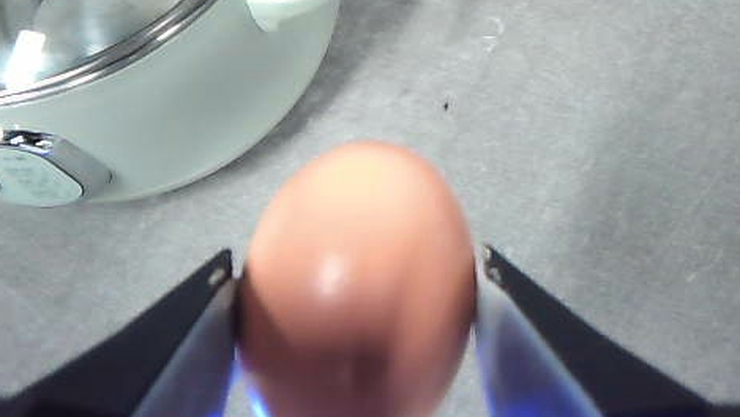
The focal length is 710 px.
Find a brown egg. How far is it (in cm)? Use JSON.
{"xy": [355, 289], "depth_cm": 10.8}
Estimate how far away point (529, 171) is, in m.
0.372
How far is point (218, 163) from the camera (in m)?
0.361
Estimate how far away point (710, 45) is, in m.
0.387
